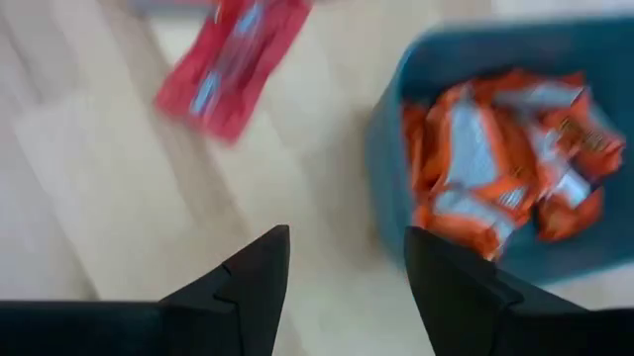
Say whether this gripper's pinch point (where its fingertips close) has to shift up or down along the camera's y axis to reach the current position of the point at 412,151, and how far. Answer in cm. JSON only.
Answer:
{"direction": "up", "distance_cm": 3.7}

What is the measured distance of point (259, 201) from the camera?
0.206 meters

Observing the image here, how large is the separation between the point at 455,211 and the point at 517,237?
70 millimetres

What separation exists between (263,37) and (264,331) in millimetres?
184

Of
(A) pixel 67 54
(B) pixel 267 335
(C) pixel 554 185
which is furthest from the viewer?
(C) pixel 554 185

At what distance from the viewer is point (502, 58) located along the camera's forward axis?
0.182 metres

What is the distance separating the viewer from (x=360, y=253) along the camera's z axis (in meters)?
0.216

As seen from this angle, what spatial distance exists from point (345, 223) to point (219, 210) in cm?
8.1

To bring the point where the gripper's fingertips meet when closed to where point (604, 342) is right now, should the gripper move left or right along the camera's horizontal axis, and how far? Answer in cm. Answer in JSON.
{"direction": "right", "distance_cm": 2.6}

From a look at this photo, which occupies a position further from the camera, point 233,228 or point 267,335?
point 233,228

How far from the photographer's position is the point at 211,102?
0.647ft

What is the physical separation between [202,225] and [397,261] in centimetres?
12.7

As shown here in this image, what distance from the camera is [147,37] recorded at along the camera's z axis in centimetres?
19.7

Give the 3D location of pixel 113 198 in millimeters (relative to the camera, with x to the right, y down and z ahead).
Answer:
(-122, 11, 190)

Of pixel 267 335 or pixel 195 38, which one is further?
pixel 195 38

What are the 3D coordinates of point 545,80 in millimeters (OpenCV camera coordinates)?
(150, -66, 210)

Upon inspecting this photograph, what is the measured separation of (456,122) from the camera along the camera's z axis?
0.657 ft

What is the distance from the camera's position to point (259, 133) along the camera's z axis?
0.207 meters

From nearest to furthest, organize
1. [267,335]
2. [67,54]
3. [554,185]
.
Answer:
[267,335] < [67,54] < [554,185]

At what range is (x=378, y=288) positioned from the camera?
0.218 m

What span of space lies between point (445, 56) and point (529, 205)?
12.0 cm

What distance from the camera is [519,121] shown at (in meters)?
0.213

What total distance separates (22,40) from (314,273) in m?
0.222

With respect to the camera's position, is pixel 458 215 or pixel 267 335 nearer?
pixel 267 335

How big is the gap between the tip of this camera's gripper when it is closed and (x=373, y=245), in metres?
0.115

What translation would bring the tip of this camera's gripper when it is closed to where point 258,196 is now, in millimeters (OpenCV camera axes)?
(-49, -8, 96)

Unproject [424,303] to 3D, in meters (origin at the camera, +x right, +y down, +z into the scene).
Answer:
(0.030, 0.035, 0.090)
